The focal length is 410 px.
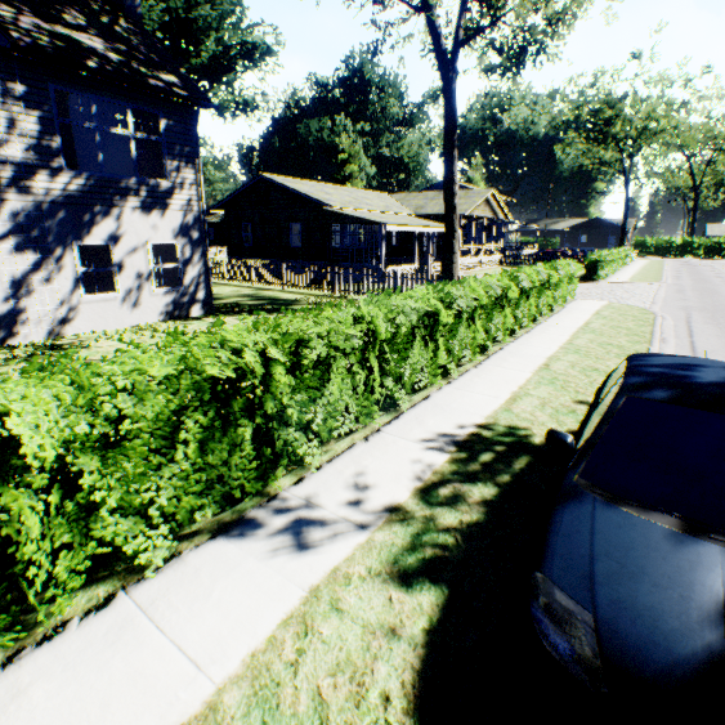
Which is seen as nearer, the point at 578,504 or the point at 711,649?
the point at 711,649

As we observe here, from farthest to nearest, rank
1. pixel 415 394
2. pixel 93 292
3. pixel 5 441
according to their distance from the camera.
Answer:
pixel 93 292
pixel 415 394
pixel 5 441

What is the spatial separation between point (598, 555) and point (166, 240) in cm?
1429

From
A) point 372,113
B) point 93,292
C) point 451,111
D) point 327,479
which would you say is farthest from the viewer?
point 372,113

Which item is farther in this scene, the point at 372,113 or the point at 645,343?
the point at 372,113

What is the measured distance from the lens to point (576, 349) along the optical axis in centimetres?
1015

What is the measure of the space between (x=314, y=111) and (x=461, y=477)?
230 ft

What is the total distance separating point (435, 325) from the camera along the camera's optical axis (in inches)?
292

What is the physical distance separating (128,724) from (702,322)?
1793 cm

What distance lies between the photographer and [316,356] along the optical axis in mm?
4627

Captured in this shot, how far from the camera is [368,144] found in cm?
6212

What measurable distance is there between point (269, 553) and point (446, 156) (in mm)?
15666

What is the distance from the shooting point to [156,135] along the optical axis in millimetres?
12884

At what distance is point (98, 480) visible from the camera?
3.20m

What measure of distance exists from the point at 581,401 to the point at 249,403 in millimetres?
5615

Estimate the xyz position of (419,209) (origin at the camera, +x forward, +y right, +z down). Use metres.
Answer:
(33.18, 4.68, -12.67)

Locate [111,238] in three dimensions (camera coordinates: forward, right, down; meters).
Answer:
(12.07, -7.25, -3.61)

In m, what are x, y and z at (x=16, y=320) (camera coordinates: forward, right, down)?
(10.72, -8.72, -1.11)

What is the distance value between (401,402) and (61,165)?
36.3ft

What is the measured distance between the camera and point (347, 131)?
188 feet

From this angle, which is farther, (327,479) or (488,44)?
(488,44)

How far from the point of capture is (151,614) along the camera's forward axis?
10.4 ft

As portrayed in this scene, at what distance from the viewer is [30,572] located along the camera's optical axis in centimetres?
278
